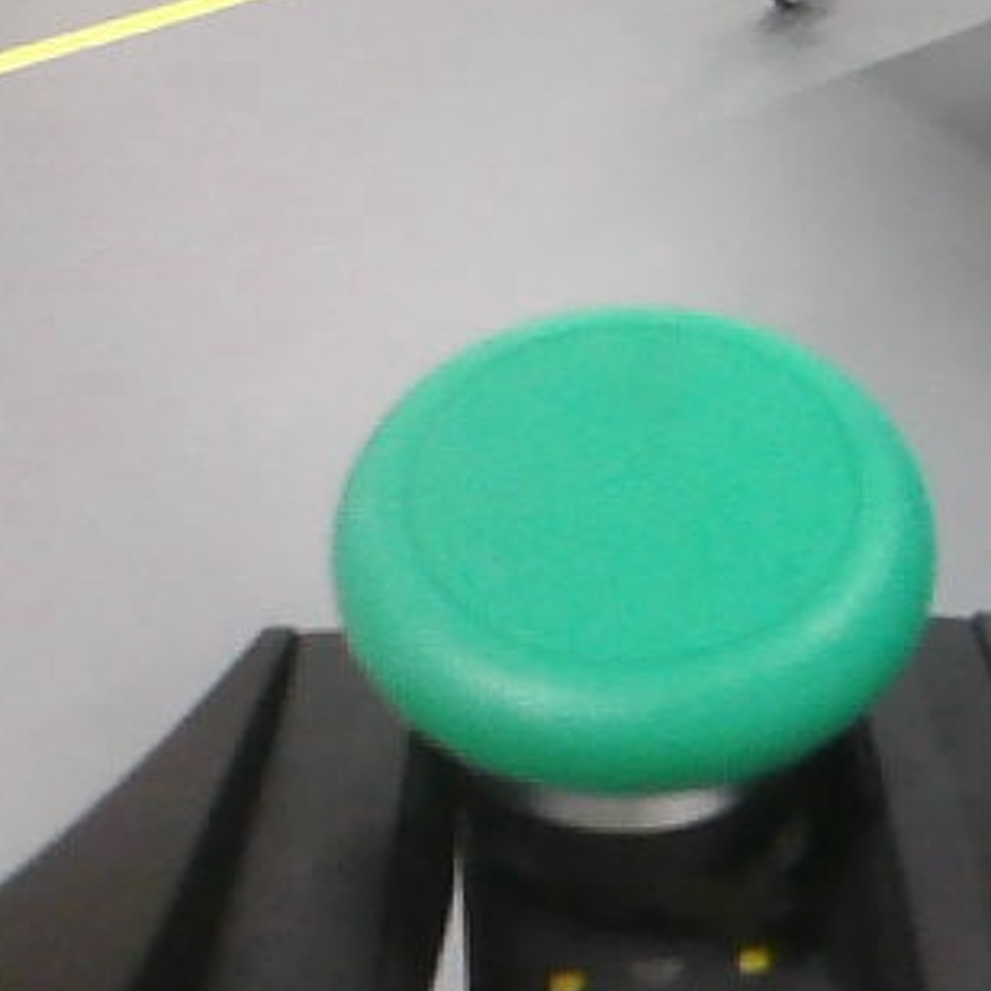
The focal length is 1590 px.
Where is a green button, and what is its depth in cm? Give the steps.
Position in the image: (632, 555)
Endpoints: (333, 551), (931, 551)
Apparent size = 931 - 333 = 598 px
Physical size: about 3.7 cm
Distance from the camera = focal length * physical size / apparent size = 1590 * 3.7 / 598 = 9.8 cm
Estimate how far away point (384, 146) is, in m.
2.010
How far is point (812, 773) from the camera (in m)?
0.109
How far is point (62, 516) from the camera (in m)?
1.530
